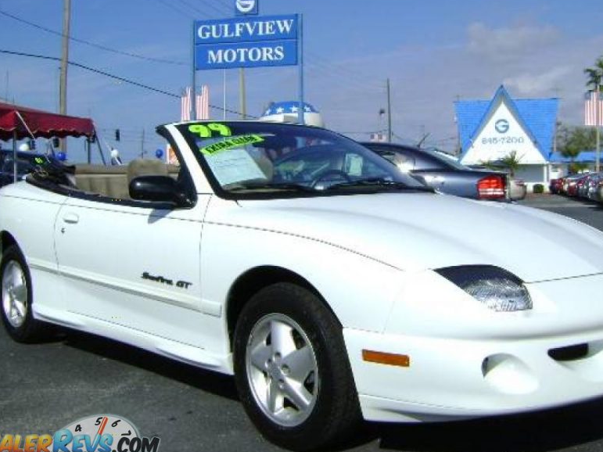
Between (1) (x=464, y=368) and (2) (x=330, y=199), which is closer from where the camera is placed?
(1) (x=464, y=368)

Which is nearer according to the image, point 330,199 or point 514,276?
point 514,276

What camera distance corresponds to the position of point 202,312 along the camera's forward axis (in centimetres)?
366

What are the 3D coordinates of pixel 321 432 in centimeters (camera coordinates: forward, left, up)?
(307, -8, -83)

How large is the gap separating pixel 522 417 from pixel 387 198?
1252mm

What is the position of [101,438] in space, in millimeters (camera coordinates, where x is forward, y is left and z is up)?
(3526, 914, -970)

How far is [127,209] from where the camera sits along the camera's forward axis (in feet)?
13.9

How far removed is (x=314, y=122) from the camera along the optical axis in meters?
20.3

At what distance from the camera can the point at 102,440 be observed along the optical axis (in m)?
3.50

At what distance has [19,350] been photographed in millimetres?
5218

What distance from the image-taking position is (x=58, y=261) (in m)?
4.74

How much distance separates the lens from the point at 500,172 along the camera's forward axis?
8.56 meters

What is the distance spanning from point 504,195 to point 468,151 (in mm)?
45743

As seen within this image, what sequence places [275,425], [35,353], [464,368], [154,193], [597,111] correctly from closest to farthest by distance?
[464,368] < [275,425] < [154,193] < [35,353] < [597,111]

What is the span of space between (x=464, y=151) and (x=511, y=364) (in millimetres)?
51566

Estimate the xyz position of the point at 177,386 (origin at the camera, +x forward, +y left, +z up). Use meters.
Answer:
(4.26, 0.68, -0.89)

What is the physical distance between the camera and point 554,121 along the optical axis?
5342 centimetres

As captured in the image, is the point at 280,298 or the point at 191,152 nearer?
the point at 280,298

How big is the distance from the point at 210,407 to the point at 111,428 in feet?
1.67

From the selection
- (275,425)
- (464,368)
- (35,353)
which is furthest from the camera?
(35,353)

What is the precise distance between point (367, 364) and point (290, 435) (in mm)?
534

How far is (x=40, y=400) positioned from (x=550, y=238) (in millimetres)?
2734

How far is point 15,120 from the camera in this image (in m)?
10.6
